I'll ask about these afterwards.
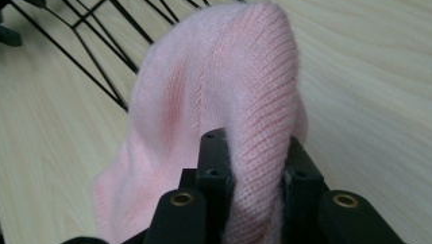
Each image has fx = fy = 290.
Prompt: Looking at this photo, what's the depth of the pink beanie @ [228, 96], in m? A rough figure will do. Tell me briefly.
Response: 0.09 m from the camera.

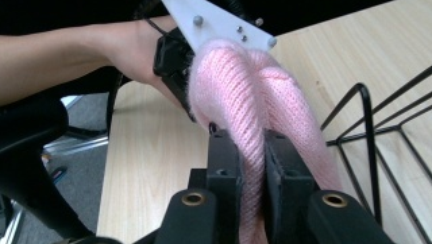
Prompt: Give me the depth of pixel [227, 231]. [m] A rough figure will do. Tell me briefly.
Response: Estimated at 0.08 m.

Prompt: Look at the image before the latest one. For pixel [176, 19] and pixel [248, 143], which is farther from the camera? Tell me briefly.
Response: Pixel [176, 19] lies farther out.

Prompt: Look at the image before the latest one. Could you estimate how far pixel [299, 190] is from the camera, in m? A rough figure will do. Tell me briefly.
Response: Roughly 0.07 m from the viewpoint.

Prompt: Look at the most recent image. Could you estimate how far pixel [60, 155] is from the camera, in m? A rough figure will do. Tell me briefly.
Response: I'd estimate 1.38 m.

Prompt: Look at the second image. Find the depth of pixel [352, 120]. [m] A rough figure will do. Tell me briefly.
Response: About 0.31 m from the camera.

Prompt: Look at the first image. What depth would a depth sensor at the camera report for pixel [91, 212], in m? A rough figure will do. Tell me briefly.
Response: 0.26 m.

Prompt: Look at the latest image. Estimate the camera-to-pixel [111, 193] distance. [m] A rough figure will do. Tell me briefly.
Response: About 0.33 m.

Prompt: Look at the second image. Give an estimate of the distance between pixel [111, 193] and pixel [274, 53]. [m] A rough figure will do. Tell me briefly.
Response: Approximately 0.29 m.

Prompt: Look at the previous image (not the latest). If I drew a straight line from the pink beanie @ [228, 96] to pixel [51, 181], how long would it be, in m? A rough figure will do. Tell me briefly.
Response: Around 0.27 m, point to point.

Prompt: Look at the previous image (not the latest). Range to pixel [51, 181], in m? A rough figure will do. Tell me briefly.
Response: I'd say 0.29 m.

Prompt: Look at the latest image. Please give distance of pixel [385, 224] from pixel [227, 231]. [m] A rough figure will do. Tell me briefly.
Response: They're about 0.23 m apart.

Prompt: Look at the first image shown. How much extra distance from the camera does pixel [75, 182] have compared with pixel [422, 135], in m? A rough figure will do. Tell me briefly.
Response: 0.09 m behind.

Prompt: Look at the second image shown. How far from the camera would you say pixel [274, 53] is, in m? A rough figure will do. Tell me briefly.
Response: It's 0.43 m away.

